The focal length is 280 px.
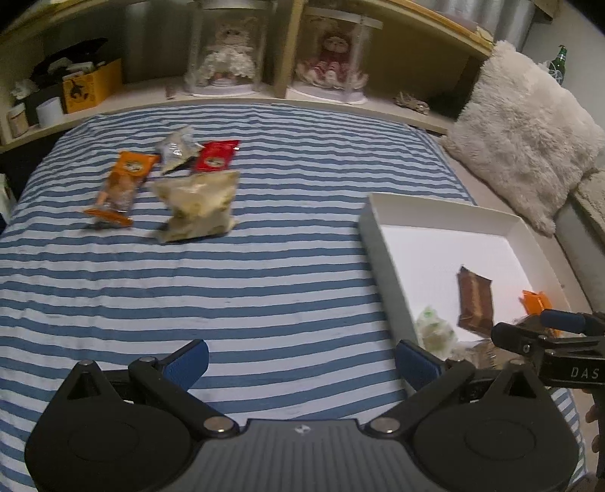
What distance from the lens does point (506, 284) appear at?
339mm

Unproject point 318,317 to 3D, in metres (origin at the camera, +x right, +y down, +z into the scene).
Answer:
(0.015, 0.038, 0.260)

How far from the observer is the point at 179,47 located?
51.7 centimetres

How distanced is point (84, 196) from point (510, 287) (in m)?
0.596

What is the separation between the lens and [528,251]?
14.16 inches

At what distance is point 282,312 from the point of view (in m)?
0.254

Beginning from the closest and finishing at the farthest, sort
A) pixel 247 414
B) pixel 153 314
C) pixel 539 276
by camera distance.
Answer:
pixel 247 414 → pixel 153 314 → pixel 539 276

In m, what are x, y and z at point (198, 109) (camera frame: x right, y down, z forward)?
(-0.185, -0.301, 0.419)

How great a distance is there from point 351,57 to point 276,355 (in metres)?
0.569

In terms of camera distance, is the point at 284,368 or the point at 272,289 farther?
the point at 272,289

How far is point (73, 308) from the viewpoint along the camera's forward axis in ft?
0.644

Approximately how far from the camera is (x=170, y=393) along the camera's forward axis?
0.234ft

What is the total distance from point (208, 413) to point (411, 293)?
0.896ft

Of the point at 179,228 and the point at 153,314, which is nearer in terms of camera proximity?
the point at 153,314

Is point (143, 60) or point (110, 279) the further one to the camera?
point (143, 60)

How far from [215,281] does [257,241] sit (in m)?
0.066

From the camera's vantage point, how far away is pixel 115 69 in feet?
1.448

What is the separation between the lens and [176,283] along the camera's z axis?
0.789ft

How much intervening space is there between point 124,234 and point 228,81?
0.401 meters

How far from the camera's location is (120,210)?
0.799 ft

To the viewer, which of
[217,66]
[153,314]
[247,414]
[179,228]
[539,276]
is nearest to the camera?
[247,414]

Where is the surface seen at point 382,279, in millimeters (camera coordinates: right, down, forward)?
(81, 3, 277)

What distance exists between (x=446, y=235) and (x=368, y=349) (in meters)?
0.226
